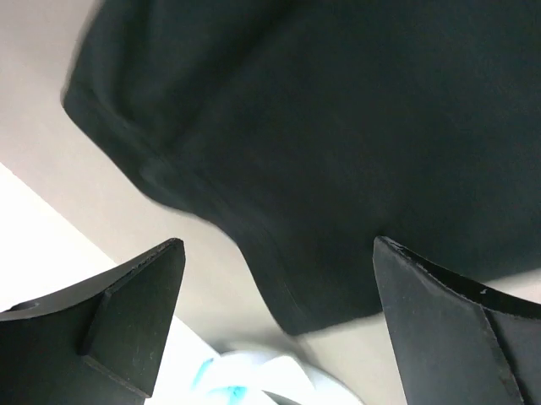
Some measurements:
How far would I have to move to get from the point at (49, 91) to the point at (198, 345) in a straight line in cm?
Best guess: 29 centimetres.

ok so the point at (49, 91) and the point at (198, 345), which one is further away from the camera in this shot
The point at (198, 345), I'd say.

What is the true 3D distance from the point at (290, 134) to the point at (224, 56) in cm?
About 4 centimetres.

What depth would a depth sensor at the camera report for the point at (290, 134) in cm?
I'd estimate 15 centimetres.

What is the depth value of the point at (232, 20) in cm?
The point at (232, 20) sits about 13 centimetres away.

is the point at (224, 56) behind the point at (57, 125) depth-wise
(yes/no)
no

